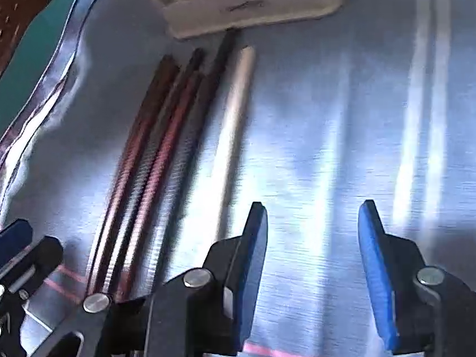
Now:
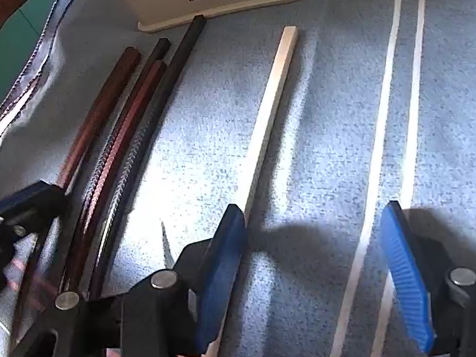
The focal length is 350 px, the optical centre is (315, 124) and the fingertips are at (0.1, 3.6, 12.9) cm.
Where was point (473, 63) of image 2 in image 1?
out of view
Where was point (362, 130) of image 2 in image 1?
[392, 148]
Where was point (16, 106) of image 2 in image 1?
[43, 108]
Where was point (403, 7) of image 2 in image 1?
[428, 31]
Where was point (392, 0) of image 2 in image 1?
[415, 23]
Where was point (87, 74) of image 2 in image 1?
[117, 78]
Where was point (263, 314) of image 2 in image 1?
[314, 305]
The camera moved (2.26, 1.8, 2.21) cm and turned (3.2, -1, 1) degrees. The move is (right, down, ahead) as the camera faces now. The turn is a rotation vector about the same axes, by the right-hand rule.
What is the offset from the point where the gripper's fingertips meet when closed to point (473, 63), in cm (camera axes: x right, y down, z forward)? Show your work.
Same point in image 1: out of view, so can't triangulate
Depth ≈ 15.2 cm
Right of the camera ≈ 7.5 cm
Down from the camera ≈ -2.9 cm
Offset = (right, down, depth) − fingertips = (7.5, -2.9, 15.2) − (0.1, 3.6, 12.9) = (7.4, -6.5, 2.3) cm
If I closed now, would that point be between the fingertips? no
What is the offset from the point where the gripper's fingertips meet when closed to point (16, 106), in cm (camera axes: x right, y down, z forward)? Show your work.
Same point in image 1: (43, 108)
Lens distortion: too large to triangulate
Depth ≈ 20.8 cm
Right of the camera ≈ -24.7 cm
Down from the camera ≈ -1.6 cm
Offset = (right, down, depth) − fingertips = (-24.7, -1.6, 20.8) − (0.1, 3.6, 12.9) = (-24.8, -5.2, 7.9) cm
If I closed now, would that point be between the fingertips? no
